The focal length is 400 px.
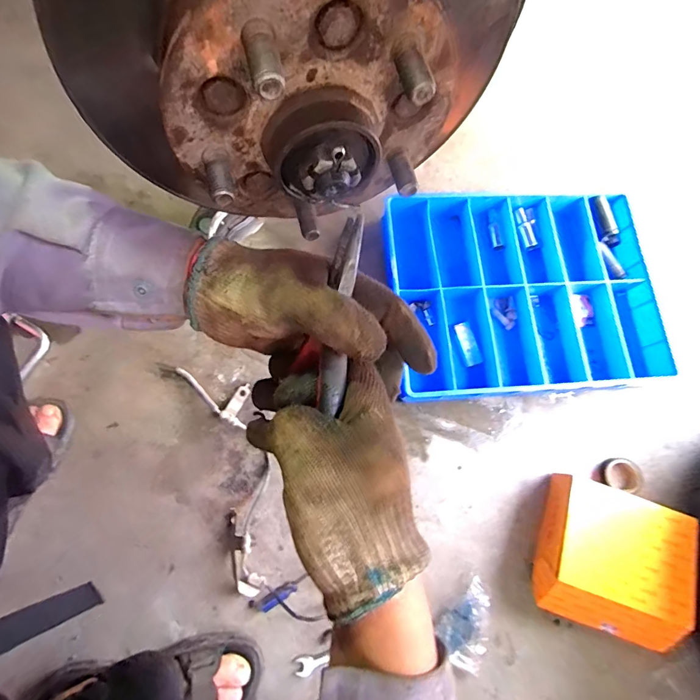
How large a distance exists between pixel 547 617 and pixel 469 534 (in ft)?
0.504

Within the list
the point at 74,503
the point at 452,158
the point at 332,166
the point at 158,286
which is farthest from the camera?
the point at 452,158

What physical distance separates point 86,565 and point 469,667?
0.556 meters

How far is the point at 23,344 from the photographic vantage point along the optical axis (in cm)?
63.3

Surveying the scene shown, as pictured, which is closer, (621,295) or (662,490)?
(662,490)

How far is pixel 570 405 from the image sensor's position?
0.667 m

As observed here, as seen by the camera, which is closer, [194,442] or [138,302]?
[138,302]

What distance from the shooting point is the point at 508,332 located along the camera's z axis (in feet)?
2.178

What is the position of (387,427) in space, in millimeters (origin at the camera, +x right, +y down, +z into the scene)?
(20, 41, 209)

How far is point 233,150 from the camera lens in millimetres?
225

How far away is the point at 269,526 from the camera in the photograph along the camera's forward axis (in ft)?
1.939

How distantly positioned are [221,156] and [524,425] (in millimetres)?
611

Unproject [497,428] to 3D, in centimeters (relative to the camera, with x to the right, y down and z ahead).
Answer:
(23.9, 12.7, 64.1)

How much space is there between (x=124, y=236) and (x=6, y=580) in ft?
1.939

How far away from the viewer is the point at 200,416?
2.048 ft

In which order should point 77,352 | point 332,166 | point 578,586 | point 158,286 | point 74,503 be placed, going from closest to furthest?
point 332,166, point 158,286, point 578,586, point 74,503, point 77,352

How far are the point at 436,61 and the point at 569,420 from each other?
619mm

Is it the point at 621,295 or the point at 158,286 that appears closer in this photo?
the point at 158,286

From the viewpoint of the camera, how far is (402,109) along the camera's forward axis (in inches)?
9.00

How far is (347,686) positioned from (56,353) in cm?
67.5

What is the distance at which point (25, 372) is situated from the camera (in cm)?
62.0

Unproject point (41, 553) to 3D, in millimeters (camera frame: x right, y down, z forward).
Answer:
(-434, 286, 555)

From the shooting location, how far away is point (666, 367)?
2.023 ft
